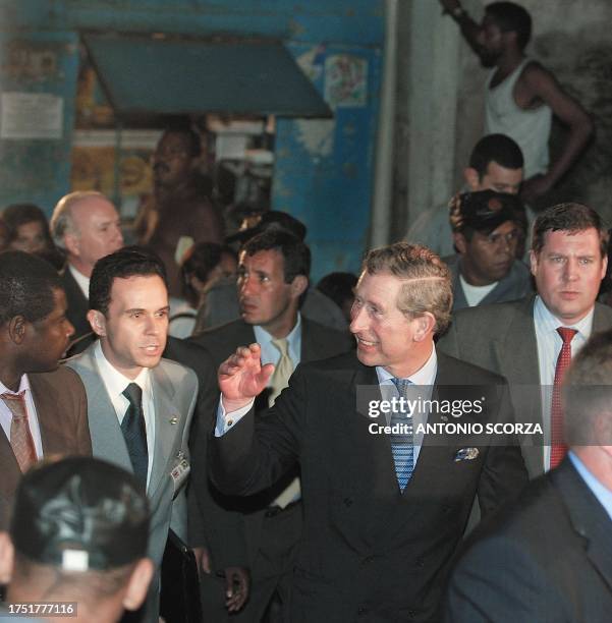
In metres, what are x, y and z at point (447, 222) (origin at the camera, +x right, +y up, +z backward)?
(0.77, 0.48, -7.14)

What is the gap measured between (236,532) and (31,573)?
2.74 m

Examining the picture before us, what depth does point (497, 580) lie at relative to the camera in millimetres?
2848

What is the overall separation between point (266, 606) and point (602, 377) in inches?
109

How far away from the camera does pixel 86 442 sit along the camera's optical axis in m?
4.18

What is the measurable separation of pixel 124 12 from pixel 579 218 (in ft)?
17.1

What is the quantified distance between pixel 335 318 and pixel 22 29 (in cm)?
379

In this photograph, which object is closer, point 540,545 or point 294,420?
point 540,545

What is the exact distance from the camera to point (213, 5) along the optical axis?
939 centimetres

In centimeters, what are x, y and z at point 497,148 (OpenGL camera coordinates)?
(103, 88, -709)

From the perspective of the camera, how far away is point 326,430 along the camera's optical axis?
4.23 m

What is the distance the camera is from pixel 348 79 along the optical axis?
9570mm

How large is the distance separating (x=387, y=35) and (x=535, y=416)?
5.43m

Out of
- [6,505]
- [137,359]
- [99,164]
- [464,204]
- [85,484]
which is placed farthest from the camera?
[99,164]

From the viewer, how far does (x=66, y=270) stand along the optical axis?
612 centimetres

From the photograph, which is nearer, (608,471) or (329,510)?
(608,471)

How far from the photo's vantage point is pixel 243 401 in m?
3.96

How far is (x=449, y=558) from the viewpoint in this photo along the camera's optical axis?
4211mm

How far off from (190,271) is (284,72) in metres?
2.60

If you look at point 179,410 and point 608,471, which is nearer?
point 608,471

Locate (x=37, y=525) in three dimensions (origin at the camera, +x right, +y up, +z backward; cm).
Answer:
(-50, -40, -247)

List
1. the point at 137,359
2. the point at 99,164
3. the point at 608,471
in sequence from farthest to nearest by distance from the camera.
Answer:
the point at 99,164 > the point at 137,359 > the point at 608,471

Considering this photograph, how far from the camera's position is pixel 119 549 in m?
2.48
